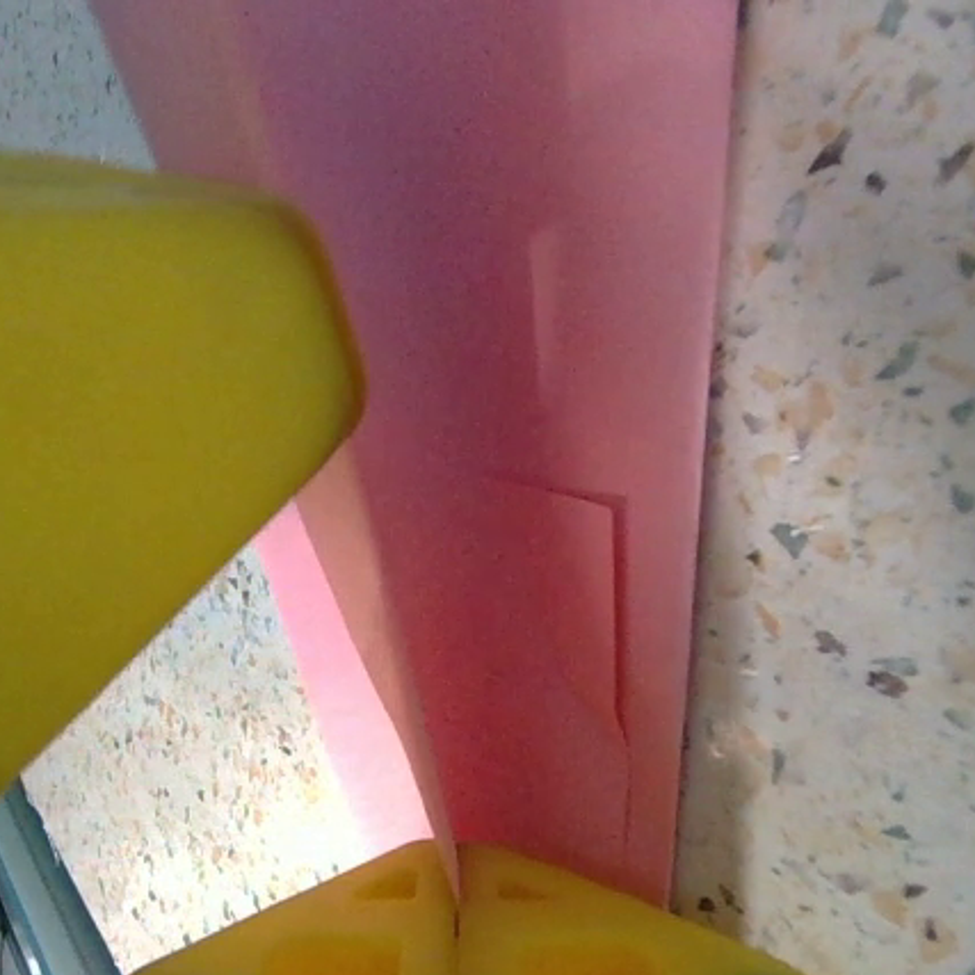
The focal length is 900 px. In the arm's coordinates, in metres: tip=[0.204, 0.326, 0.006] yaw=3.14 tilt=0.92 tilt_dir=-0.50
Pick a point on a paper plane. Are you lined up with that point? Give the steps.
Paper plane: at (489, 341)
Spot straight below the gripper: (502, 872)
Gap right in the picture: about 0.004 m
Gap up in the picture: about 0.056 m
Picture right, in the arm's axes = (cos(yaw), sin(yaw)) = (cos(3.14), sin(3.14)) = (-1.000, 0.002)
Picture up, in the arm's axes = (-sin(yaw), cos(yaw)) = (-0.002, -1.000)
Move = gap right * picture right + gap up * picture up = 0.004 * (-1.000, 0.002) + 0.056 * (-0.002, -1.000) = (-0.004, -0.056) m
New position = tip + move = (0.204, 0.326) + (-0.004, -0.056) = (0.200, 0.270) m
Distance to move = sqrt((-0.004)^2 + (-0.056)^2) = 0.056 m
Lined up (within 0.02 m)? 0.056 >= 0.02, so no
